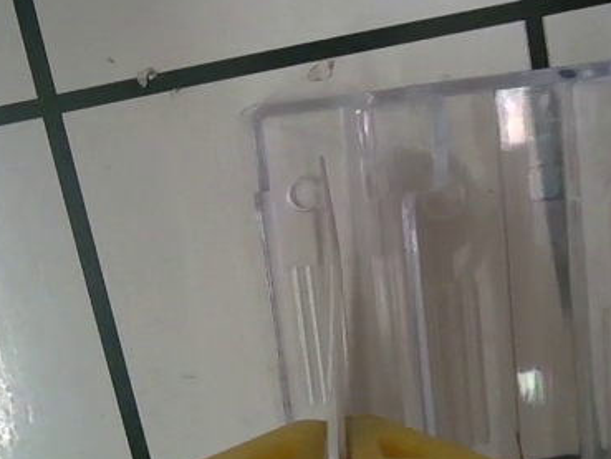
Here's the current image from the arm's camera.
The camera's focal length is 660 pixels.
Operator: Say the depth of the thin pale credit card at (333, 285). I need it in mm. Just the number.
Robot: 139
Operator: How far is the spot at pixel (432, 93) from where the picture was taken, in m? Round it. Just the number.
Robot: 0.13
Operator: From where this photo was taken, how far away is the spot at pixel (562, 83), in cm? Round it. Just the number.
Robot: 13
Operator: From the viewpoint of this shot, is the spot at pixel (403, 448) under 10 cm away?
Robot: Yes
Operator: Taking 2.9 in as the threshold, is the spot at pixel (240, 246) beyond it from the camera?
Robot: Yes
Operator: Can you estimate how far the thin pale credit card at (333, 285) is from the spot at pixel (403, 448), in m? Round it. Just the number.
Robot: 0.06
